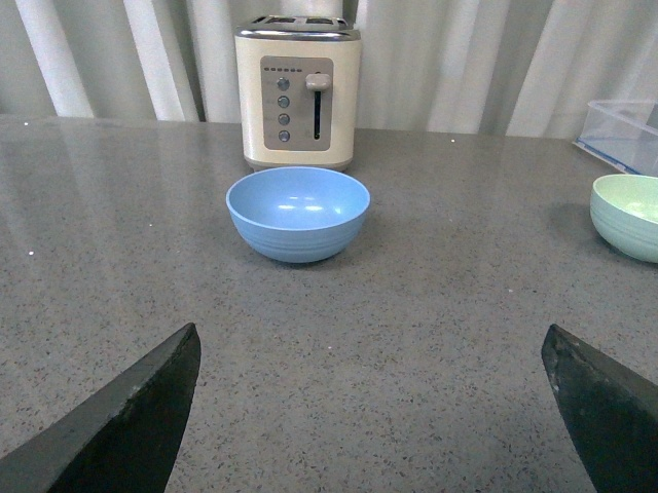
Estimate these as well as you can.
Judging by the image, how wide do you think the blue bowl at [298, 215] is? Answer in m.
around 0.118 m

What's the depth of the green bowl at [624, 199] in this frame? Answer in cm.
around 47.8 cm

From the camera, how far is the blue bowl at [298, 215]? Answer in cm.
around 45.5 cm

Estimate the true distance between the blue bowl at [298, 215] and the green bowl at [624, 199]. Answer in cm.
around 38.2 cm

